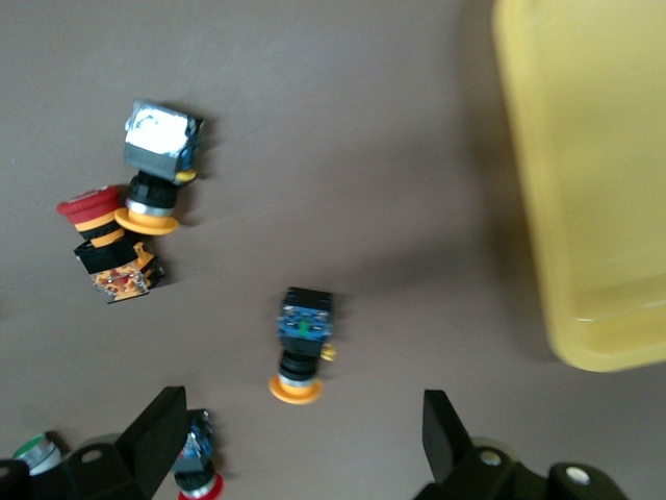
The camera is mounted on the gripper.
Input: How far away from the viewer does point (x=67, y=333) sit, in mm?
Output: Roughly 323 millimetres
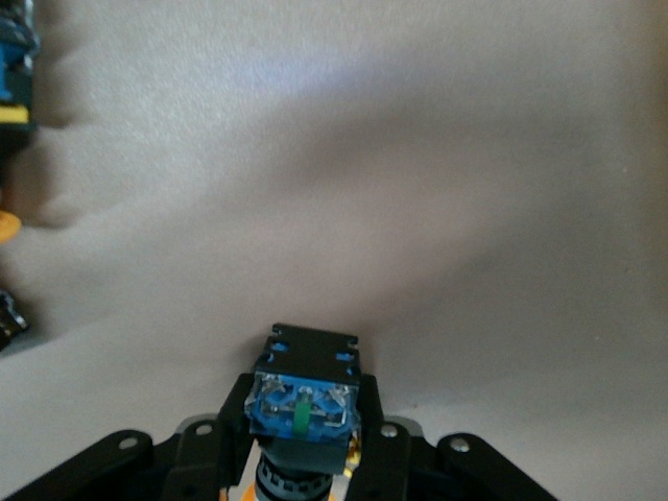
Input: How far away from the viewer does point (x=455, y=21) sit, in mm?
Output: Roughly 117 millimetres
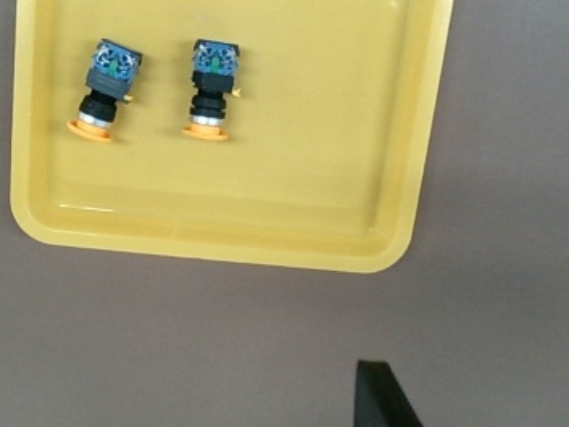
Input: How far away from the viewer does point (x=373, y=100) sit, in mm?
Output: Roughly 531 millimetres
